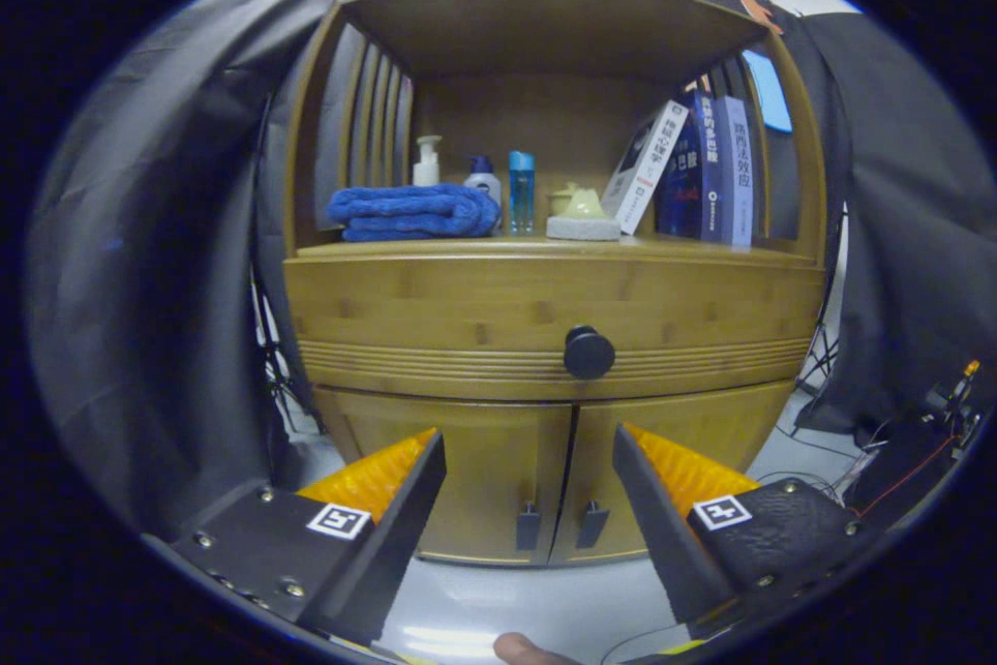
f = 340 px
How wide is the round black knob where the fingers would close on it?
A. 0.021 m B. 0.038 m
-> B
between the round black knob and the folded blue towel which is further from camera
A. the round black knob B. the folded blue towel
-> B
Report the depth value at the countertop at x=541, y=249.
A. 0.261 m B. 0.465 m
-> A
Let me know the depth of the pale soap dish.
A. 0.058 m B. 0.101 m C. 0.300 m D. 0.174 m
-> C
